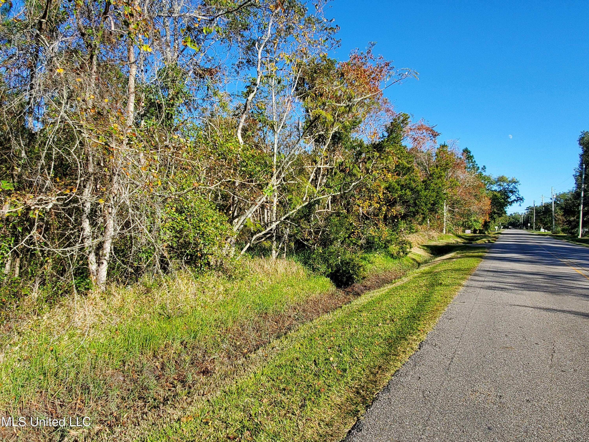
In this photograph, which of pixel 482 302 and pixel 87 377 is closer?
pixel 87 377

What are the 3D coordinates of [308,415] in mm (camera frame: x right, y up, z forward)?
(148, -2074, 3322)

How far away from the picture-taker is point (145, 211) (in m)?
5.82

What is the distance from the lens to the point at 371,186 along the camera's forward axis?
1504cm

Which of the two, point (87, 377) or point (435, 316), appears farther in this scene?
point (435, 316)

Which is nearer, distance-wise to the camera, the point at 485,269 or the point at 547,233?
the point at 485,269

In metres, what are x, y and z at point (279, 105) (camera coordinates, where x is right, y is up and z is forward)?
(-0.54, 4.15, 11.20)

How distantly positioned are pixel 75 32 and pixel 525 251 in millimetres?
24935

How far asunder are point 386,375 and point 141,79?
24.1ft

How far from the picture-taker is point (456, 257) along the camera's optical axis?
17.7m

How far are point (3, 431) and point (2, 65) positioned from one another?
17.1 ft

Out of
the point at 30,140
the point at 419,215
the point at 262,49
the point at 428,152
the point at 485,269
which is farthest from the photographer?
the point at 428,152

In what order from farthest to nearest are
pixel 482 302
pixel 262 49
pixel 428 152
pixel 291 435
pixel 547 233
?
pixel 547 233 > pixel 428 152 > pixel 262 49 > pixel 482 302 > pixel 291 435

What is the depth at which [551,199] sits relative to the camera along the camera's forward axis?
6744cm

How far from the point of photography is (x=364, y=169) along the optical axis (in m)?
15.1

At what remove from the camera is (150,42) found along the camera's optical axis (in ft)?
20.6

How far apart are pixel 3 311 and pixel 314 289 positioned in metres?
7.92

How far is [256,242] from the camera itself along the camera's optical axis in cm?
1162

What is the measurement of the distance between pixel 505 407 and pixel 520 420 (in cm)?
21

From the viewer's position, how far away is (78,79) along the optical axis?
4.77 m

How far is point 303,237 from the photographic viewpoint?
1348 cm

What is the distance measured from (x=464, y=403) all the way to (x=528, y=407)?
621 millimetres

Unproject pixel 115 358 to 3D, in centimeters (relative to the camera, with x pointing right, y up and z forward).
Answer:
(-284, -219, 495)
